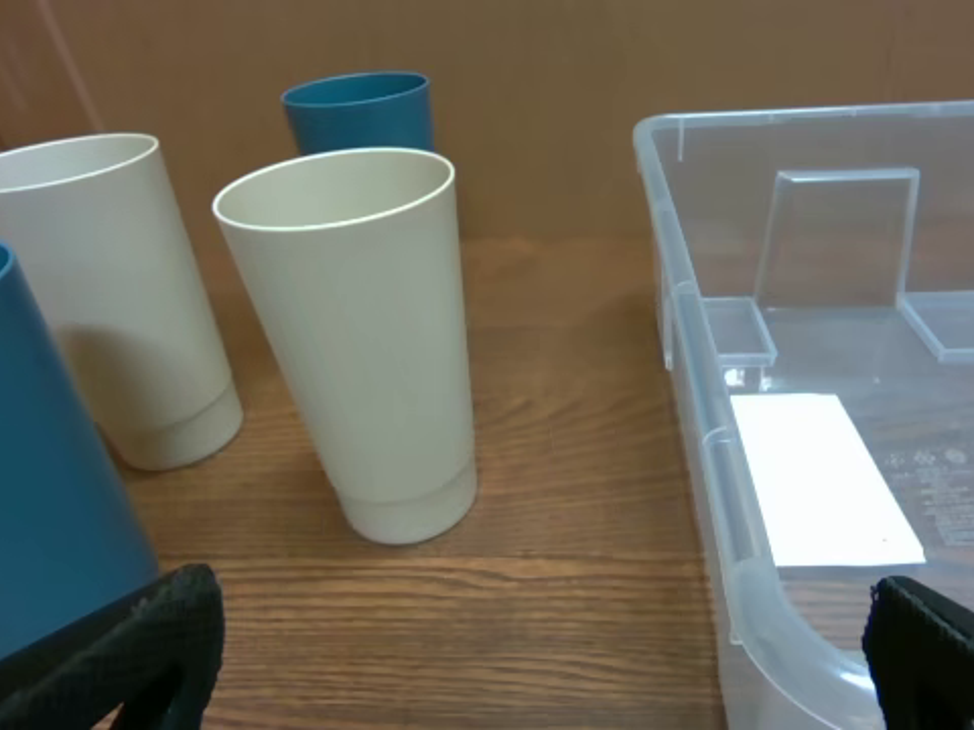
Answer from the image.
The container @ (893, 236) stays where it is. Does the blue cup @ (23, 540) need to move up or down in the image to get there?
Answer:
Up
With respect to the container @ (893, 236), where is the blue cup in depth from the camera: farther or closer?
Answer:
Closer
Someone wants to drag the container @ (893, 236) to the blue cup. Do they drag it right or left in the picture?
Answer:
Left
